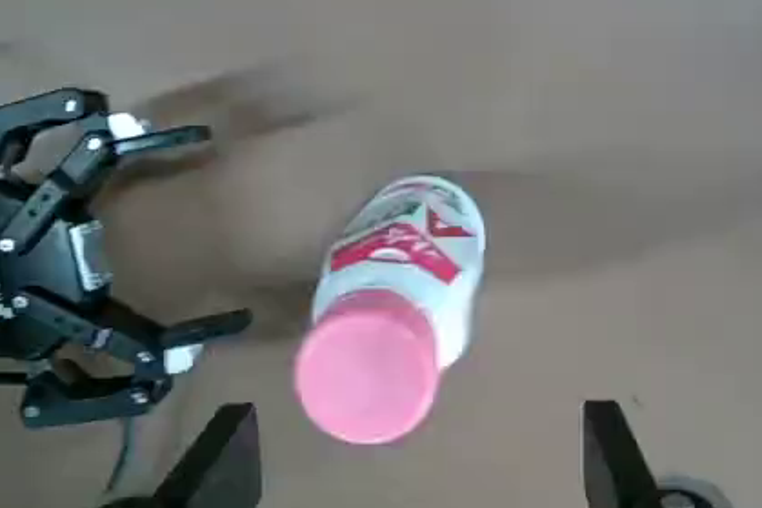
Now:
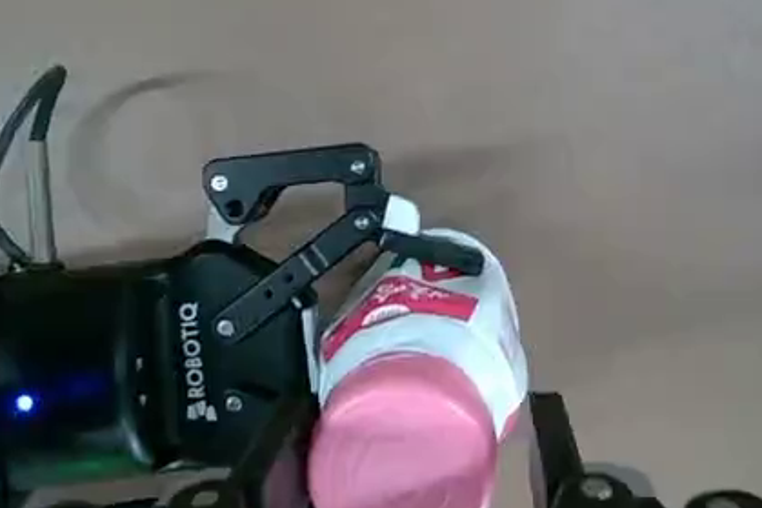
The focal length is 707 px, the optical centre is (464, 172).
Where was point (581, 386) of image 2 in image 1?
[557, 287]
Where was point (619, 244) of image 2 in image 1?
[581, 160]
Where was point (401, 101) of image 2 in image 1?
[373, 50]
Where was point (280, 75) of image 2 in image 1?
[264, 38]
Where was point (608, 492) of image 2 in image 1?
on the gripper
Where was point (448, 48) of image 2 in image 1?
out of view
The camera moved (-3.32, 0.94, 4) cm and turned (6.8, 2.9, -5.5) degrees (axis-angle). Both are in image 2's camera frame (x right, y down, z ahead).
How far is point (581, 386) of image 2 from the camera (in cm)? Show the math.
In image 1: (557, 287)
Lens distortion: small
Without the rotation = (557, 287) rotated by (-6.8, -2.9, 5.5) degrees = (507, 381)
Disparity in x = 507 - 581 = -74 px
Pixels from centre = 507 - 464 = 43 px
Depth = (focal length * move right - pixels from centre * move ahead) / disparity = (707 * (-3.32) - 43 * 4) / (-74) = (-2347.24 - 172) / (-74) = -2519.24 / (-74) = 34.0 cm
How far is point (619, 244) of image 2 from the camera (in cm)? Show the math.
In image 1: (581, 160)
Lens distortion: small
Without the rotation = (581, 160) rotated by (-6.8, -2.9, 5.5) degrees = (542, 253)
Disparity in x = 542 - 619 = -77 px
Pixels from centre = 542 - 464 = 78 px
Depth = (focal length * move right - pixels from centre * move ahead) / disparity = (707 * (-3.32) - 78 * 4) / (-77) = (-2347.24 - 312) / (-77) = -2659.24 / (-77) = 34.5 cm
